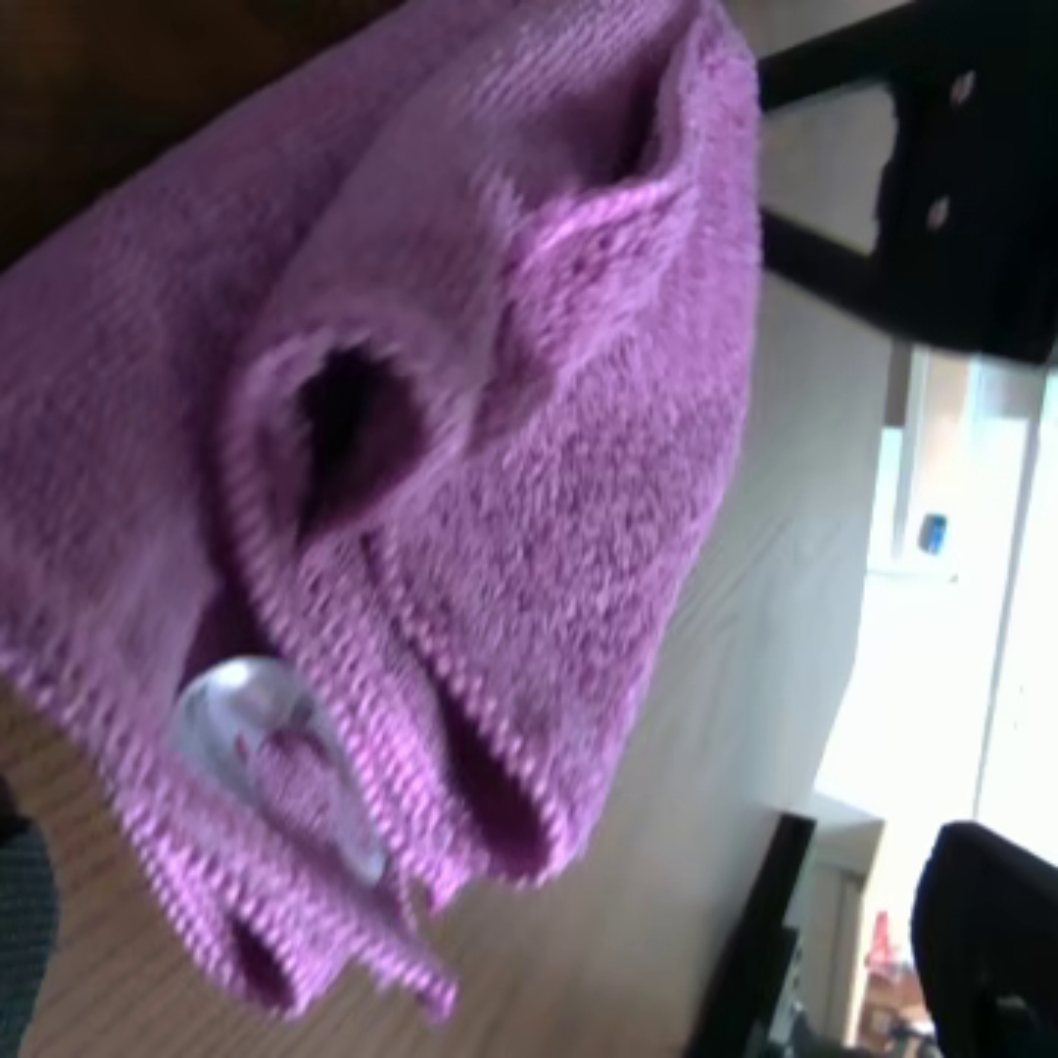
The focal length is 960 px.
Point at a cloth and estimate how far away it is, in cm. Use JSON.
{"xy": [318, 424], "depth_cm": 8.7}
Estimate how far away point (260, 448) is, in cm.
8.5
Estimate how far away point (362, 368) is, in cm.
8.5
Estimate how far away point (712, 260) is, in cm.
15.9
